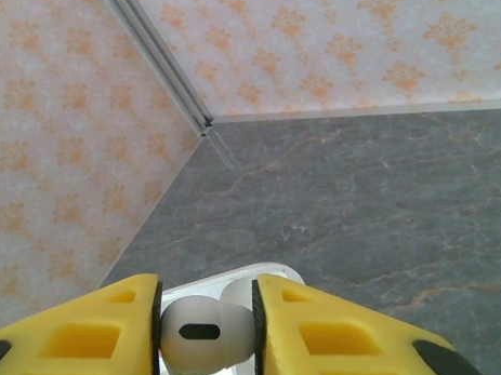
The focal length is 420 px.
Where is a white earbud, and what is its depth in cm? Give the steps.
Location: (207, 331)
Opposite edges: (207, 297), (207, 374)
Size in the image = 374 - 297 = 77 px
Physical size ≈ 1.5 cm
Distance = focal length * physical size / size in the image = 420 * 1.5 / 77 = 8.2 cm
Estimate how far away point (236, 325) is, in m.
0.087
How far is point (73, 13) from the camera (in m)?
0.723
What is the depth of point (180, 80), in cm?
86.6
